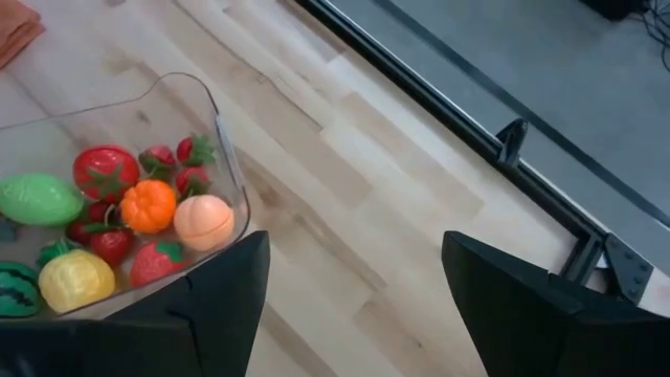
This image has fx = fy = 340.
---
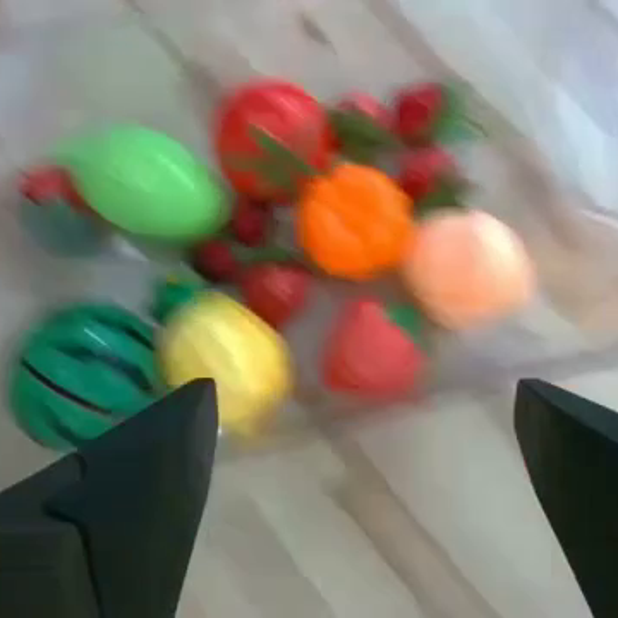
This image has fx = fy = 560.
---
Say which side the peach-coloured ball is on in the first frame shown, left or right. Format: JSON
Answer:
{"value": "left"}
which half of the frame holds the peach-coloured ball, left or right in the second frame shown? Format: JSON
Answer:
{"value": "right"}
